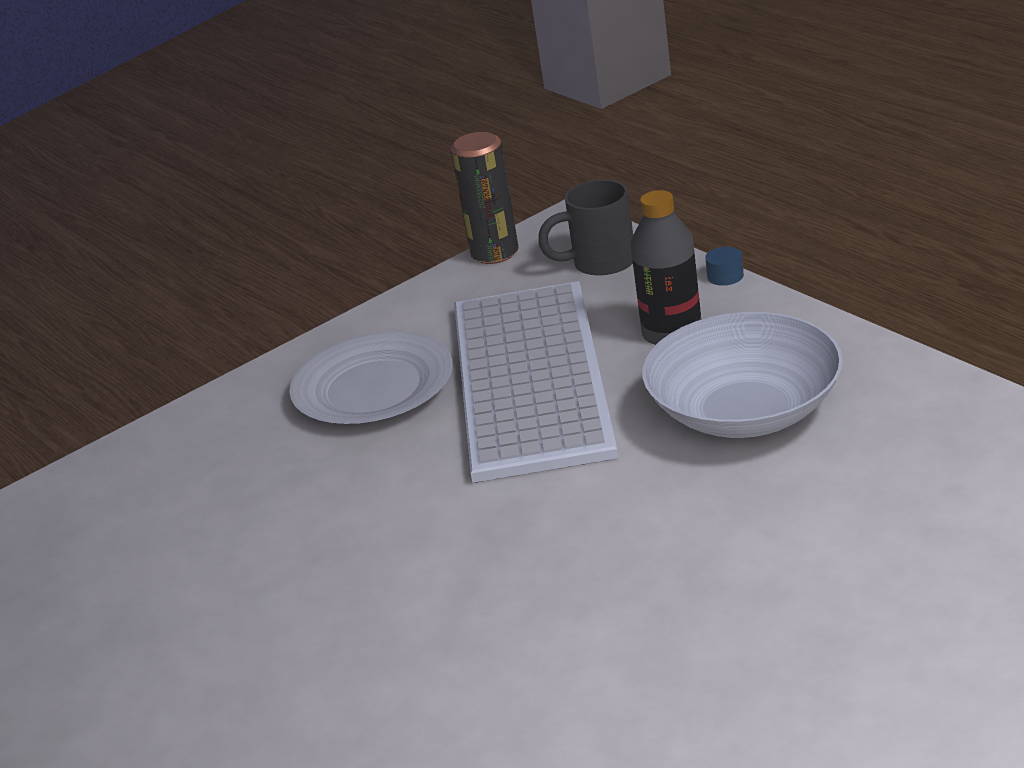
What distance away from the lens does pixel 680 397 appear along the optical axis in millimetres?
1545

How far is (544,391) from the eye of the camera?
62.21 inches

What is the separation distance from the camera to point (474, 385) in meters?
1.604

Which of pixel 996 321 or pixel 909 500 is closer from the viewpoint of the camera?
pixel 909 500

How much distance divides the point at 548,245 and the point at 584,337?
15.3 centimetres

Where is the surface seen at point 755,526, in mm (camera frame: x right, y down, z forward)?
(199, 116, 1395)

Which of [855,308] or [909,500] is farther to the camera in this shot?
[855,308]

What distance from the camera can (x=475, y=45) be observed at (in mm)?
4663

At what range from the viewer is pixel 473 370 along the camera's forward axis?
5.345 ft

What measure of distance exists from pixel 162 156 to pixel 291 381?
111.63 inches

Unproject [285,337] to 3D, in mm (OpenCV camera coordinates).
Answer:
(-463, -95, 3494)

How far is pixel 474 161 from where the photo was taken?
5.773 feet

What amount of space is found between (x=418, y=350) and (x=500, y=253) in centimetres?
19.1

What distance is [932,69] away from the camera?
410.0 centimetres

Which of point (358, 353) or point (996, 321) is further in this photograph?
point (996, 321)

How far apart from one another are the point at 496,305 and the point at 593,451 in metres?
0.283

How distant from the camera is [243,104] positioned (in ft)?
14.961
